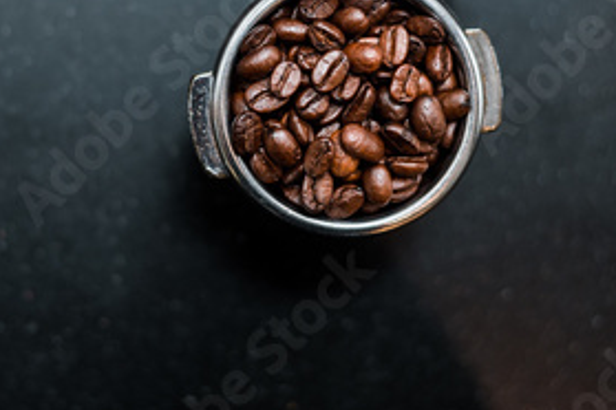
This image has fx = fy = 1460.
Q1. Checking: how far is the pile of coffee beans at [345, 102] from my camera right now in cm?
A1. 36.3

